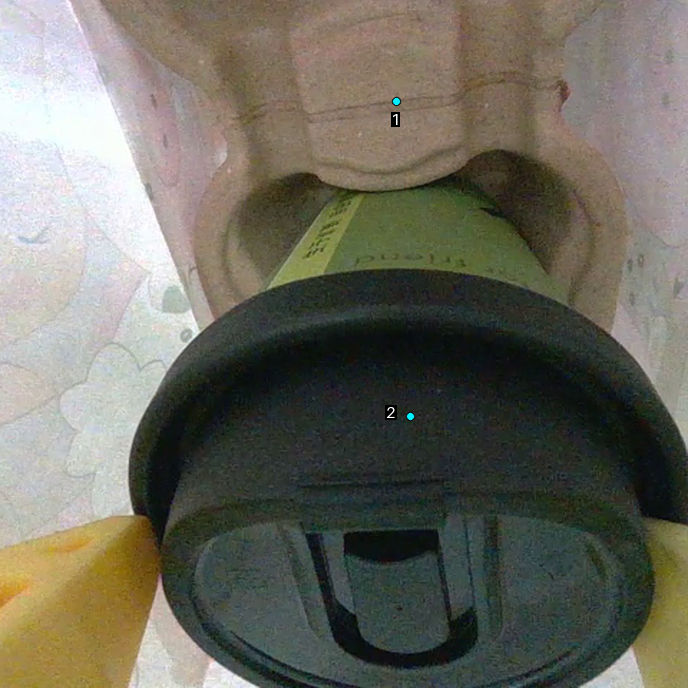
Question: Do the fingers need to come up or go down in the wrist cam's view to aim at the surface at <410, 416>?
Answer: Up.

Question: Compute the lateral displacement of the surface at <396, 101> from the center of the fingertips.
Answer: 0.002 meters right.

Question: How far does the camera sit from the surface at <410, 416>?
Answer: 0.070 meters.

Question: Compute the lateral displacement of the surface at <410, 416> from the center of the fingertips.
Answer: 0.003 meters right.

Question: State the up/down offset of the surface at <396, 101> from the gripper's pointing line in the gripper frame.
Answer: 0.065 meters up.

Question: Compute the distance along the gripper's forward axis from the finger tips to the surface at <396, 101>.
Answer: 0.059 meters.

